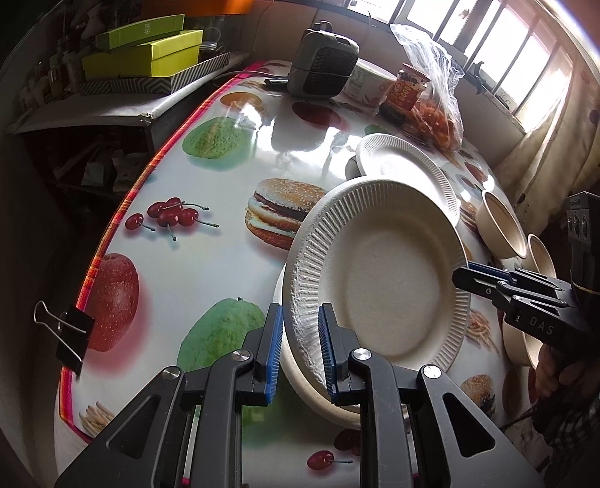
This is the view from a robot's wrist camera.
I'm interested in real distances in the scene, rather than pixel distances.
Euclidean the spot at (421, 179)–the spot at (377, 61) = 0.498 m
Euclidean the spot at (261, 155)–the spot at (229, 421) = 0.244 m
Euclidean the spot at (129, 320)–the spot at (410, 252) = 0.222 m
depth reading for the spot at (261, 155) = 0.237 m
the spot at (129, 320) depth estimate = 0.129 m
